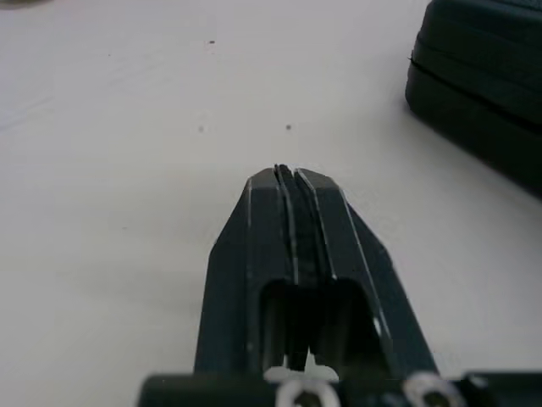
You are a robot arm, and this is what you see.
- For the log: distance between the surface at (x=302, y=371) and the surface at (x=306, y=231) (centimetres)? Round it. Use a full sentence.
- In the real scene, the surface at (x=302, y=371) and the surface at (x=306, y=231) are separated by 3cm, point to point.
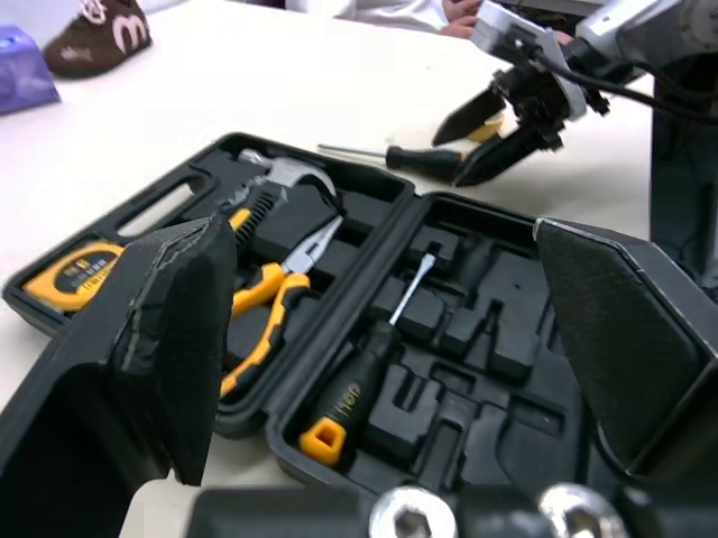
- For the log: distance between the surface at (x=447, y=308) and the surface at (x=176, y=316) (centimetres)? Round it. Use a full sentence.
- In the real scene, the surface at (x=447, y=308) and the surface at (x=176, y=316) are separated by 22cm, point to point.
